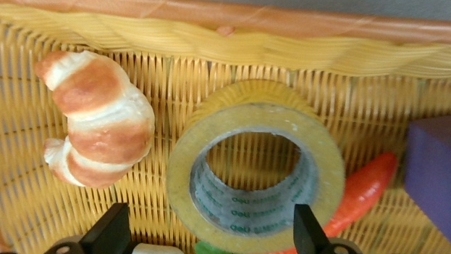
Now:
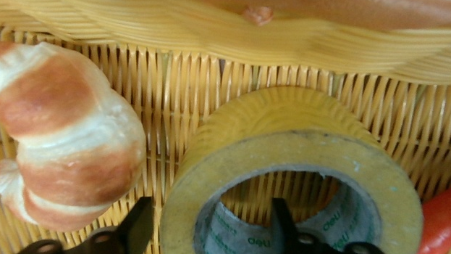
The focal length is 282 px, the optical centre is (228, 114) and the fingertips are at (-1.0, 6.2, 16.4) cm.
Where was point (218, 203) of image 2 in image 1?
[207, 164]
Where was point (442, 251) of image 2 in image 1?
[373, 199]
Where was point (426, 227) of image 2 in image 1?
[361, 181]
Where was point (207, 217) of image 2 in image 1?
[198, 169]
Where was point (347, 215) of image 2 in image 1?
[303, 173]
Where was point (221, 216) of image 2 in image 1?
[211, 180]
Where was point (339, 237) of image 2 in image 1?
[297, 190]
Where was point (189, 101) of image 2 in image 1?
[186, 93]
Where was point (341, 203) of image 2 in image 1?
[300, 167]
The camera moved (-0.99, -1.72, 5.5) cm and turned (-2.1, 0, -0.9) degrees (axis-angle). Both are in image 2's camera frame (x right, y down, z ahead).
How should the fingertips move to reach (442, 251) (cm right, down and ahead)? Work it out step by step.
Same point in image 1: (373, 199)
Lens distortion: small
With the camera's turn undone = (373, 199) rotated by (2.1, 0, 0.9) degrees = (370, 190)
Disparity in x = 370 - 442 = -72 px
Pixels from centre = 370 - 228 = 142 px
Depth = (focal length × move right - pixels from centre × move ahead) / disparity = (282 × (-0.99) - 142 × 5.5) / (-72) = (-279.18 - 781) / (-72) = -1060.18 / (-72) = 14.7 cm
Right of the camera ≈ 11.3 cm
Down from the camera ≈ 7.2 cm
Offset = (right, down, depth) - fingertips = (11.3, 7.2, 14.7) - (-1.0, 6.2, 16.4) = (12.3, 1.0, -1.7) cm
If I closed now, would that point be between the fingertips? no
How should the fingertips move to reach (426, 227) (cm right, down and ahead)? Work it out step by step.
Same point in image 1: (361, 181)
Lens distortion: small
With the camera's turn undone = (361, 181) rotated by (2.1, 0, 0.9) degrees = (359, 172)
Disparity in x = 359 - 426 = -67 px
Pixels from centre = 359 - 228 = 131 px
Depth = (focal length × move right - pixels from centre × move ahead) / disparity = (282 × (-0.99) - 131 × 5.5) / (-67) = (-279.18 - 720.5) / (-67) = -999.68 / (-67) = 14.9 cm
Right of the camera ≈ 10.6 cm
Down from the camera ≈ 6.1 cm
Offset = (right, down, depth) - fingertips = (10.6, 6.1, 14.9) - (-1.0, 6.2, 16.4) = (11.6, -0.1, -1.5) cm
If I closed now, would that point be between the fingertips? no
